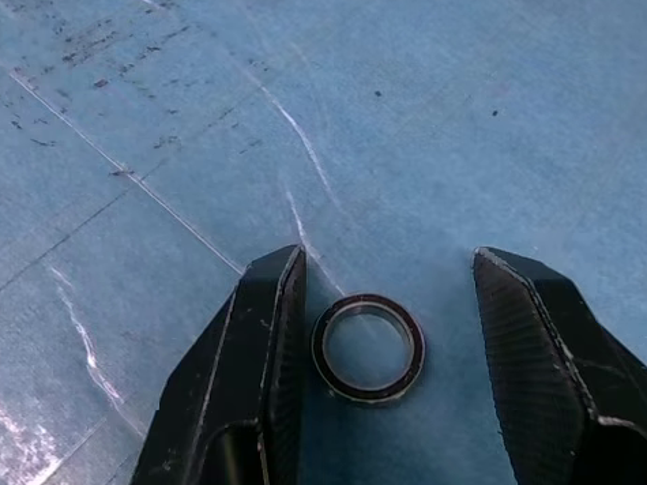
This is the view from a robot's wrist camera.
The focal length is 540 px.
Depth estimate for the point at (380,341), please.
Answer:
100 mm, roughly.
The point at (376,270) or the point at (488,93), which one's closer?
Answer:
Should be the point at (376,270).
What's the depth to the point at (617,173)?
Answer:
I'd estimate 126 mm.
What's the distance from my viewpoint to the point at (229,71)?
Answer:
The camera is 129 mm from the point at (229,71).
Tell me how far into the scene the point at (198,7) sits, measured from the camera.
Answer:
That's 139 mm.
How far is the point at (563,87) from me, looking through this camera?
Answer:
Roughly 139 mm from the viewpoint.
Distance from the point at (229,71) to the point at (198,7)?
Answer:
Looks like 25 mm.
